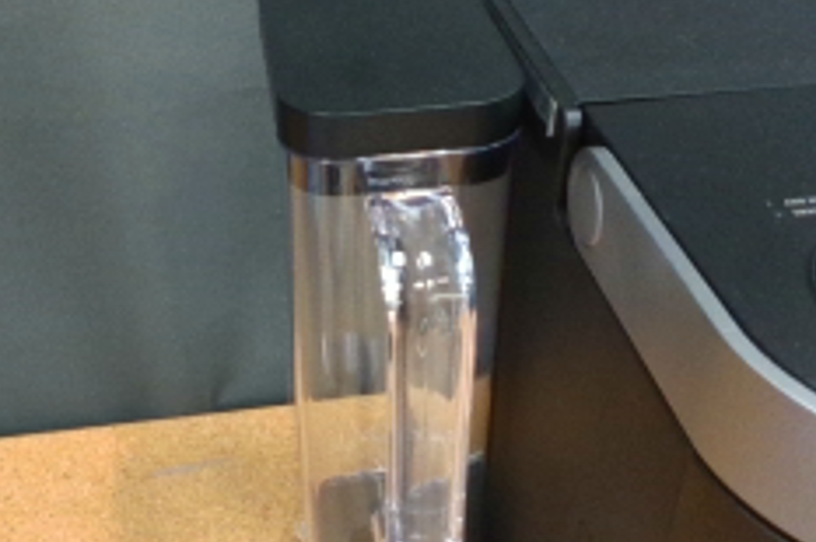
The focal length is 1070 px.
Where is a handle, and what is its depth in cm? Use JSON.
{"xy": [425, 267], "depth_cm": 31.8}
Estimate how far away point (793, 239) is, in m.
0.253
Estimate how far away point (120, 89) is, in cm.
54.8
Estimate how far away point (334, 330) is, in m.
0.353
